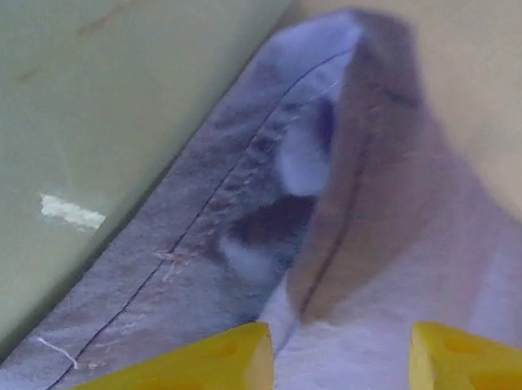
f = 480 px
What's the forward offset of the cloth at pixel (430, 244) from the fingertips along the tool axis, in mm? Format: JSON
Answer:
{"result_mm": 67}
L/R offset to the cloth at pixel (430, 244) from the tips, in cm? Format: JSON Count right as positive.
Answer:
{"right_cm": 3.1}
